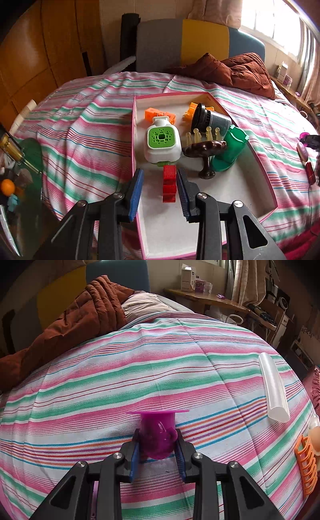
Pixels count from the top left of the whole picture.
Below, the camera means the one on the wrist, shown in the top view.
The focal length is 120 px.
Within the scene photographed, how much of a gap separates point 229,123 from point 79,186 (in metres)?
0.277

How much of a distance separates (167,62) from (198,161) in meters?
0.934

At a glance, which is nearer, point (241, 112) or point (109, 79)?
point (241, 112)

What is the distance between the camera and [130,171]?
0.581 ft

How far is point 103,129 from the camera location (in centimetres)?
25.2

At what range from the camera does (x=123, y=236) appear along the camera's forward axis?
0.116m

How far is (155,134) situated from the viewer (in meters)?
0.170

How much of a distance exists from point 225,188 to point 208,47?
38.64 inches

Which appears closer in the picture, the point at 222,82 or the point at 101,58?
the point at 222,82

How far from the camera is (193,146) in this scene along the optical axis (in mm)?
144

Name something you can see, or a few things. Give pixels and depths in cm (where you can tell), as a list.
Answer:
- glass side table (30, 151)
- pink-rimmed white box (134, 128): 21.1 cm
- dark wooden stand (206, 147): 13.6 cm
- black jar (207, 120): 18.6 cm
- green cylinder (231, 150): 15.5 cm
- red block (169, 183): 13.5 cm

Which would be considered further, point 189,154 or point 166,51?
point 166,51

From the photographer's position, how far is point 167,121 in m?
0.189

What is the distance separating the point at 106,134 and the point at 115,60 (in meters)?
1.313

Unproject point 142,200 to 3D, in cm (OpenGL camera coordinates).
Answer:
(-2.3, -8.1, -14.9)

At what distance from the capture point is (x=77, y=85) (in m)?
0.473

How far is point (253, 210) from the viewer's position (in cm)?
12.0

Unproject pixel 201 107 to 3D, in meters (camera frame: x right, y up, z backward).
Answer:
(0.068, 0.051, -0.185)
